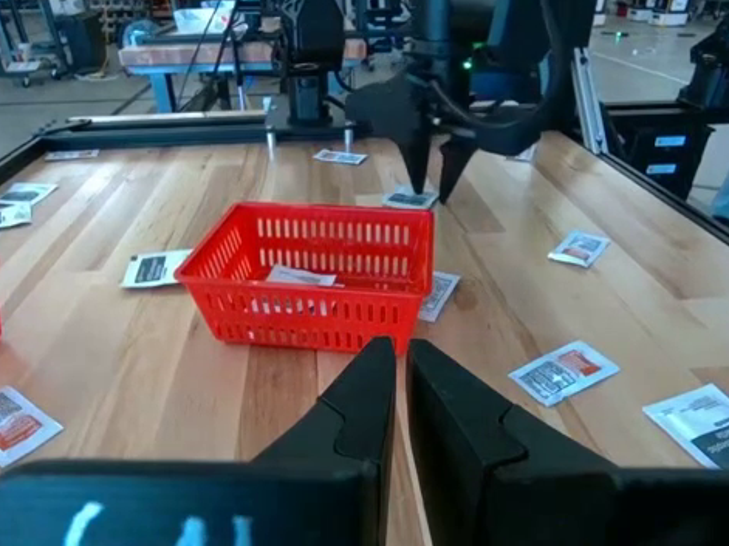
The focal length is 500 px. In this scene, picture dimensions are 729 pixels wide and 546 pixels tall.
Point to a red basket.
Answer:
(311, 274)

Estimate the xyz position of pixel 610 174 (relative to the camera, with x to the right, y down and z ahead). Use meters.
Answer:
(0.294, -0.118, 0.598)

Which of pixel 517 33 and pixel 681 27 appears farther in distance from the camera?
pixel 681 27

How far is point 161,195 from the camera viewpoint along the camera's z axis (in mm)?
557

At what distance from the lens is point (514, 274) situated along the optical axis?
1.333 ft

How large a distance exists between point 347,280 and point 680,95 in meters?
0.721

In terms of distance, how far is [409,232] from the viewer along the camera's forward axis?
381mm

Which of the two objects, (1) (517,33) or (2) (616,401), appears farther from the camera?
(1) (517,33)

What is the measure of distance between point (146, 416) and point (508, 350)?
0.733 ft

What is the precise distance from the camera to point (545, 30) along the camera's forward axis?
0.379 metres

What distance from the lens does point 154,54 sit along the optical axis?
167.4 centimetres

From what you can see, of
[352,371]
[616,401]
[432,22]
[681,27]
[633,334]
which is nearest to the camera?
[352,371]

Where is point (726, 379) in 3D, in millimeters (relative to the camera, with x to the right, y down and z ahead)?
(219, 65, 300)

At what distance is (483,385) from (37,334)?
0.365 meters

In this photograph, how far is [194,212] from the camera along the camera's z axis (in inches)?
20.40

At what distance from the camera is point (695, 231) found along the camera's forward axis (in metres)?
0.468

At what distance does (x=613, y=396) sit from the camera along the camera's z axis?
0.951ft

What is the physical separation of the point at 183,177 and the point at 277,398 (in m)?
0.407
